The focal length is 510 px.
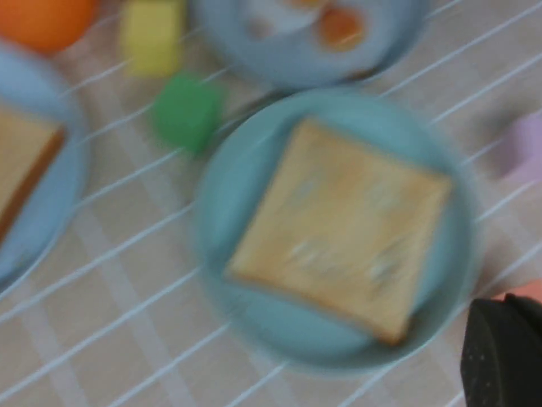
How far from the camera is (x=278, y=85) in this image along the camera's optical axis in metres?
0.368

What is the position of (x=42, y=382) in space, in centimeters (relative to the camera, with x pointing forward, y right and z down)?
(30.0, -13.0, 10.2)

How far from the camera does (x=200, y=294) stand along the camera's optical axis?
12.79 inches

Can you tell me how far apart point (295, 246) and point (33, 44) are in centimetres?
22.2

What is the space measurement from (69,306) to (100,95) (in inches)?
5.88

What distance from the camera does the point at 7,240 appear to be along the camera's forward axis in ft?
1.068

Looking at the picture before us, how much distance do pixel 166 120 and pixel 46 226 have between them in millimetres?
100

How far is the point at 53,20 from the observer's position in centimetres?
34.8

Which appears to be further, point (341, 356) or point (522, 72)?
point (522, 72)

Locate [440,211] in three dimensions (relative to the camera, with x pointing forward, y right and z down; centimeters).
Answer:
(35.3, 11.9, 0.5)

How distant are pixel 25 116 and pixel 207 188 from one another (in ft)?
0.408

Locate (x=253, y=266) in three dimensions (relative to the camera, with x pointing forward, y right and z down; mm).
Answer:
(315, -11, 39)

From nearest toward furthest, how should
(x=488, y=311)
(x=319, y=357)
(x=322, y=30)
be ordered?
(x=488, y=311) → (x=319, y=357) → (x=322, y=30)

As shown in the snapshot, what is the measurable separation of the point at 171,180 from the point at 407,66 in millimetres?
205

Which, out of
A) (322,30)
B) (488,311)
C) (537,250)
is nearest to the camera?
(488,311)

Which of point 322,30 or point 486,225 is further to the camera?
point 322,30

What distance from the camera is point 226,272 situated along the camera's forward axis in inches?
12.70

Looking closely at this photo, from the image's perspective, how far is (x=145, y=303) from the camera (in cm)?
32.1

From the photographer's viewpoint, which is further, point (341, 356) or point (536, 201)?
point (536, 201)

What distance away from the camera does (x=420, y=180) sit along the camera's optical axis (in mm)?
344

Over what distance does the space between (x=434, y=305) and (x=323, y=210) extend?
9.5 cm

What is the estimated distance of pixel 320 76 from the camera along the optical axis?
1.257ft

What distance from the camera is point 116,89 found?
37.5 centimetres
